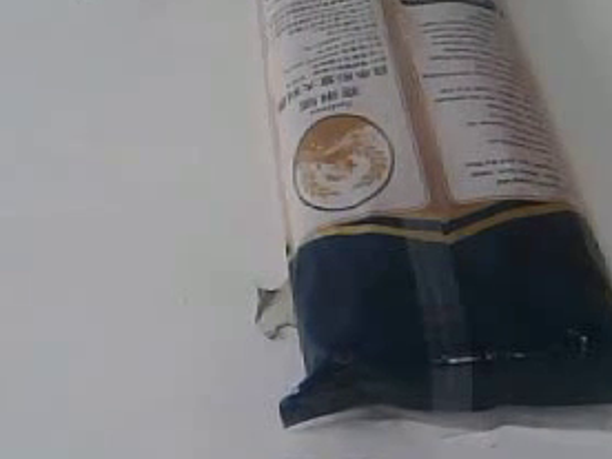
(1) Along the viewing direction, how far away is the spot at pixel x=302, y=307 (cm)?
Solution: Around 29.2 cm.
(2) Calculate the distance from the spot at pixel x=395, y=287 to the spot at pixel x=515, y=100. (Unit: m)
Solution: Close to 0.094 m.
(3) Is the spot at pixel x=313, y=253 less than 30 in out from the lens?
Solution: Yep
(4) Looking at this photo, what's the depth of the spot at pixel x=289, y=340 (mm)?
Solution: Roughly 311 mm from the viewpoint.
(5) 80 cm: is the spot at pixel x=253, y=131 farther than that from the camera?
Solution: Nope
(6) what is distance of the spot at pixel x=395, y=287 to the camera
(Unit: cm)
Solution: I'd estimate 28.2 cm.
